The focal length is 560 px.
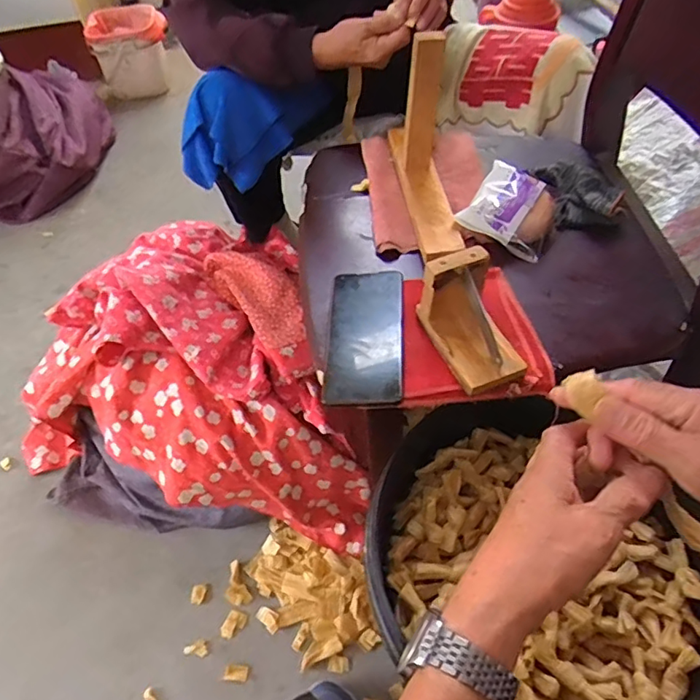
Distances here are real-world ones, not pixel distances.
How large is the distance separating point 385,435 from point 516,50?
645 millimetres

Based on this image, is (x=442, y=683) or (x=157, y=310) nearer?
(x=442, y=683)

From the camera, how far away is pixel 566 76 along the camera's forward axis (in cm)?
83.9

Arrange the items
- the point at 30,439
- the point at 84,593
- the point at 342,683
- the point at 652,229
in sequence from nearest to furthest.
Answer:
1. the point at 652,229
2. the point at 342,683
3. the point at 84,593
4. the point at 30,439

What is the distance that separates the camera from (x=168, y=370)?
31.07 inches

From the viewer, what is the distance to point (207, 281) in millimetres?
884

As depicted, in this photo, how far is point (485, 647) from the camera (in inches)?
11.35

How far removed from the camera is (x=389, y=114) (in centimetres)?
102.3

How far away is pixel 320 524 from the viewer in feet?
2.846

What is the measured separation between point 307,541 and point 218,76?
2.306 ft

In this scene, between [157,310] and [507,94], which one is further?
[507,94]

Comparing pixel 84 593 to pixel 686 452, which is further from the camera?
pixel 84 593

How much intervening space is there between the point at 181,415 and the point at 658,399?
1.983ft

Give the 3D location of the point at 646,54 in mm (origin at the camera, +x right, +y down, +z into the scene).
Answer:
(304, -303, 570)

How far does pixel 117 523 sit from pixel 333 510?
0.361 meters

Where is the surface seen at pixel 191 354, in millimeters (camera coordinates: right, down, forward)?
(-216, 5, 757)

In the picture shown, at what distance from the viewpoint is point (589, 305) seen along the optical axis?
596mm

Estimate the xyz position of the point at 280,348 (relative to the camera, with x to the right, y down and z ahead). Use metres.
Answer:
(-0.096, -0.002, 0.768)

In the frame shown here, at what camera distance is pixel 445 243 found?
63.3cm

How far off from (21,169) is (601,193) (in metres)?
1.352

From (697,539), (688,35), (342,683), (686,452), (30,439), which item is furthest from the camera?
(30,439)

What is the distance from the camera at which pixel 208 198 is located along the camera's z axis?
4.384 ft

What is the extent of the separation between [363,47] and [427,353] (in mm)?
428
